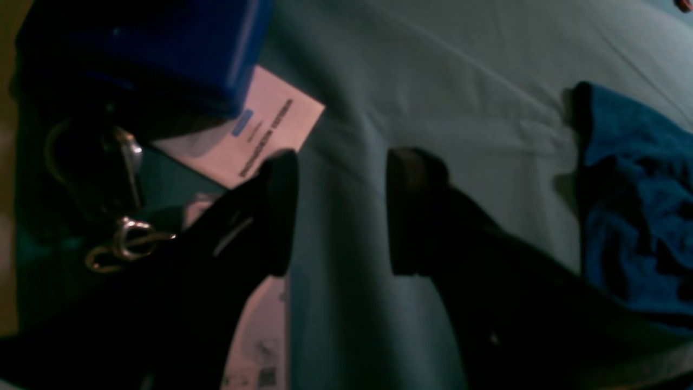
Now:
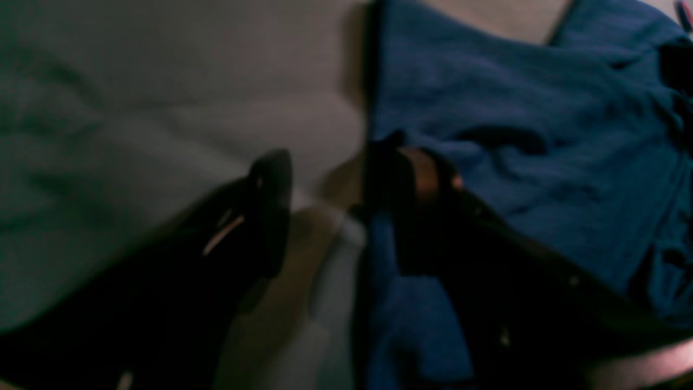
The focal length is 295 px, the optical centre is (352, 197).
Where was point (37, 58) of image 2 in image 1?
[550, 97]
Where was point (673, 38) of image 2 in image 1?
out of view
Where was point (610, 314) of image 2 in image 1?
on the gripper
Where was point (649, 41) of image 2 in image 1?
out of view
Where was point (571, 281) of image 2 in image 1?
on the gripper
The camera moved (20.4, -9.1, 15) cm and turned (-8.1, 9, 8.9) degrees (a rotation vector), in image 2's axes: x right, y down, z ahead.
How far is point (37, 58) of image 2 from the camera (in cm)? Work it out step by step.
In image 1: (550, 97)
Lens distortion: too large to triangulate
Depth: about 9.0 cm
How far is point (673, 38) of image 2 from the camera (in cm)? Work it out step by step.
In image 1: out of view, so can't triangulate
Depth: about 23.9 cm
